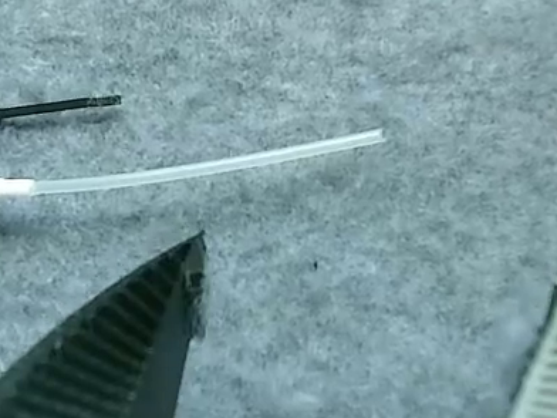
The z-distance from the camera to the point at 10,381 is 92 millimeters.
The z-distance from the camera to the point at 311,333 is 147 millimeters.
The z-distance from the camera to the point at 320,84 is 154 millimeters.
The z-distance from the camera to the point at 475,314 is 146 millimeters.
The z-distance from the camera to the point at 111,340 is 103 millimeters.
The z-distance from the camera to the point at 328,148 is 151 millimeters.
